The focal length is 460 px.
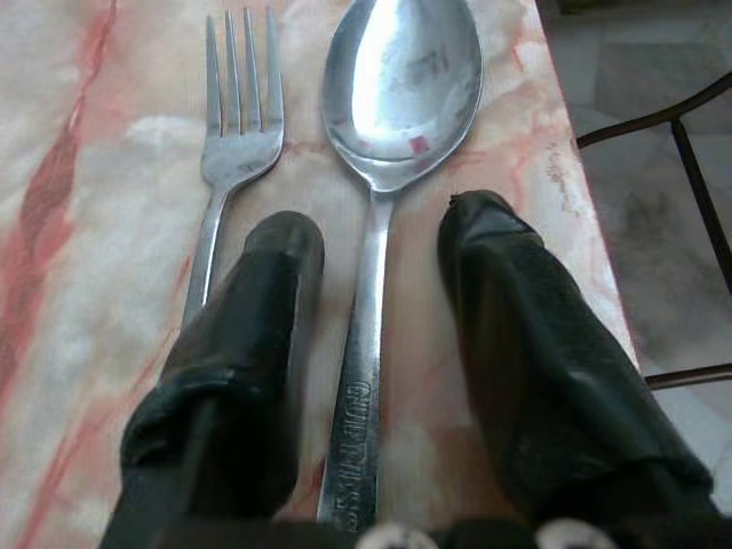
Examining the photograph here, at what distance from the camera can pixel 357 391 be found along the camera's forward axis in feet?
0.283

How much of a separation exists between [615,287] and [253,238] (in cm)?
7.4

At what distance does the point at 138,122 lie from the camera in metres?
0.137

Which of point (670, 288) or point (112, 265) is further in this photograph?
point (670, 288)

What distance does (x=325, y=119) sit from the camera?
4.83 inches

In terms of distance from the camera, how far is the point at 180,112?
0.135 meters

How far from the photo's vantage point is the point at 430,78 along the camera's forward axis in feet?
0.389

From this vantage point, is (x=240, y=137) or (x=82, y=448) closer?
(x=82, y=448)

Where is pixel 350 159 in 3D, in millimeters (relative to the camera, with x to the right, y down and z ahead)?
(-4, -28, 116)

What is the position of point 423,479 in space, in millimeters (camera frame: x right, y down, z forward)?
(11, 38, 83)

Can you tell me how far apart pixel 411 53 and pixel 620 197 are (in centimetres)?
84.2

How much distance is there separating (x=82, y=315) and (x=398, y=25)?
10.9 centimetres

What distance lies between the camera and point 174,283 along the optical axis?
0.110 meters

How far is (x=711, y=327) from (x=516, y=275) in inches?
35.30

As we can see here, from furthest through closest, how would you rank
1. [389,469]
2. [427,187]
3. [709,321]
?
[709,321] → [427,187] → [389,469]

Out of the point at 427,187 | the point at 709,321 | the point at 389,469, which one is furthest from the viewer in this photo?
the point at 709,321

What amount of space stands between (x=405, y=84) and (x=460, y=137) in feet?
0.070

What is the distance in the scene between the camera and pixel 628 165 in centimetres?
83.6

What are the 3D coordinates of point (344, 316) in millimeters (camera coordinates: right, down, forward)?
(-4, 10, 98)

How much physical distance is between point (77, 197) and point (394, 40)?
0.318ft

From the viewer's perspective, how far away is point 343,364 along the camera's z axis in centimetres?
9.0

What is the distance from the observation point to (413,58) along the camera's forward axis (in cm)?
12.0

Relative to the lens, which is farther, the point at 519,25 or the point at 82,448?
the point at 519,25
